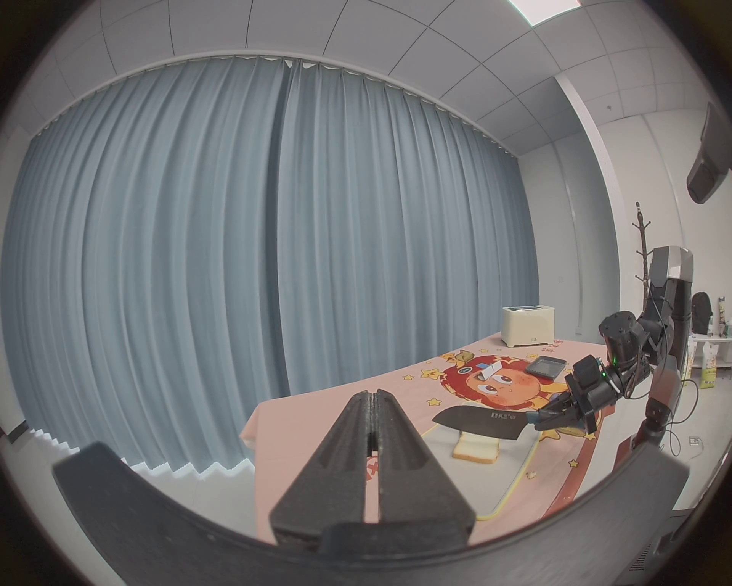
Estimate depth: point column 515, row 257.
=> About 191.8 centimetres.
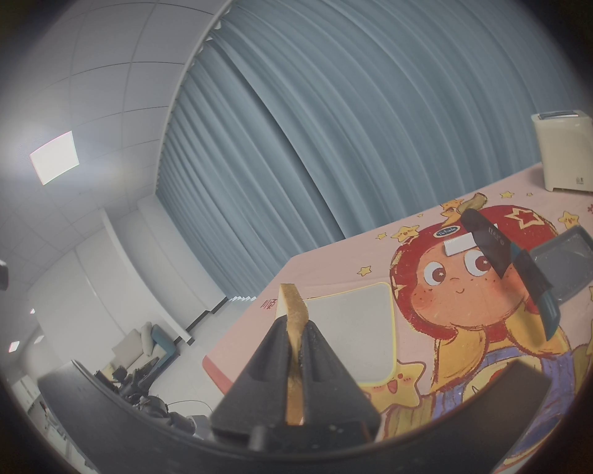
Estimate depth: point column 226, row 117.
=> About 111.3 centimetres.
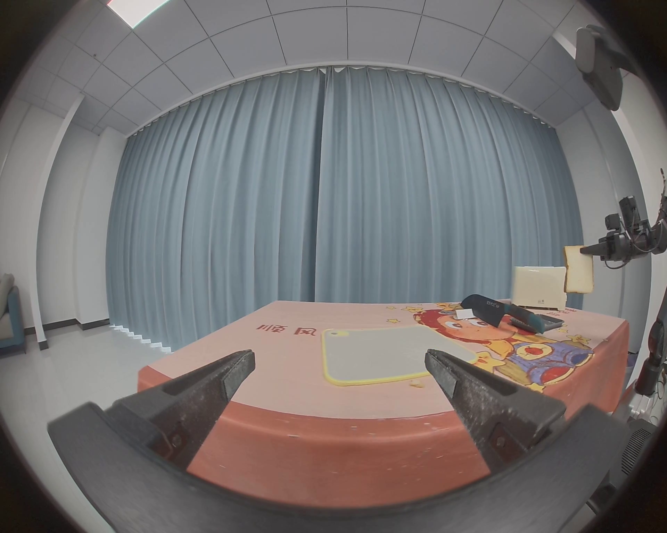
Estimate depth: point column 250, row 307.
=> About 124.1 centimetres.
